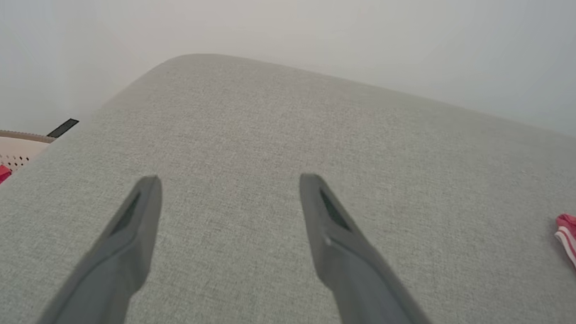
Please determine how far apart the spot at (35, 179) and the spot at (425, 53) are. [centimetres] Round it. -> 60cm.
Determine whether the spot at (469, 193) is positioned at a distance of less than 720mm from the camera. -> Yes.
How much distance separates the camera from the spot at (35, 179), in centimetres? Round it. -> 27cm.
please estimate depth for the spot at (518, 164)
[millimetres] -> 391mm.
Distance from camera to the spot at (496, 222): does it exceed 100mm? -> Yes.
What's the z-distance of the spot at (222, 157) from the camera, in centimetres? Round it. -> 32cm.
